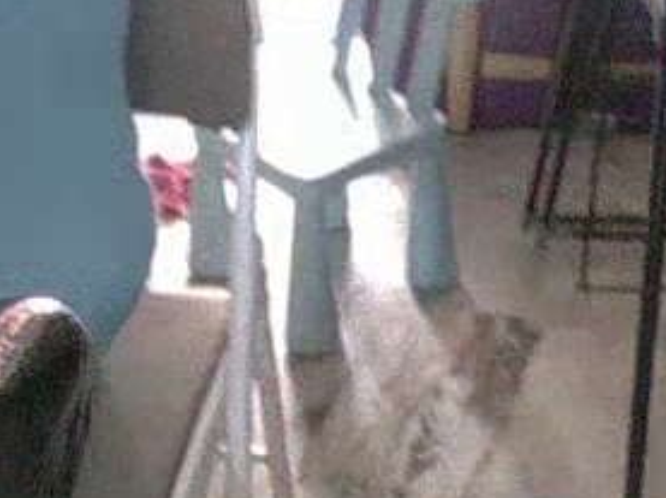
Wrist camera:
**From the camera, how far is the spot at [133, 256]? Roughly is fine.**
71 cm

**Would you say the spot at [371, 479] sits under 70 cm away from the camera? True or false?**
False

**I want to know how far the spot at [44, 102] is from the camera. Roughly is fine.**
66 cm

**What's the distance from my viewpoint to the spot at [140, 402]? Roughly is fine.**
68 cm

**Does the camera see the spot at [381, 475] at a greater distance than the spot at [181, 455]? True or false?**
True

